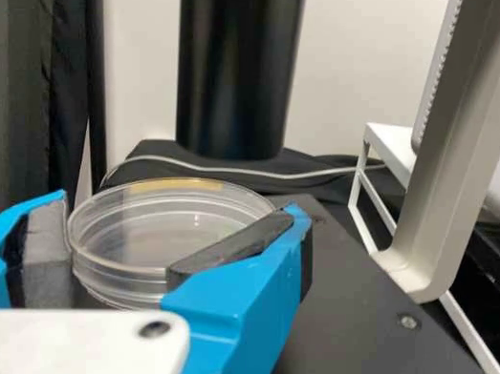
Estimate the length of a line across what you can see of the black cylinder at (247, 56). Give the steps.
True span: about 4.1 cm
Edge pixels: (179, 49), (294, 62)
Span in the image = sqrt((294 - 179)^2 + (62 - 49)^2) = 116 px
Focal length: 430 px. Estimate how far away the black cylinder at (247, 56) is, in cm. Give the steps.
Distance = focal length * true span / span in the image = 430 * 4.1 / 116 = 15.2 cm
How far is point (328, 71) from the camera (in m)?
0.827
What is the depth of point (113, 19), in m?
0.746
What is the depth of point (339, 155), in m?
0.844
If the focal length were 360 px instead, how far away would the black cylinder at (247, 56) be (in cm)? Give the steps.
Distance = focal length * true span / span in the image = 360 * 4.1 / 116 = 12.7 cm
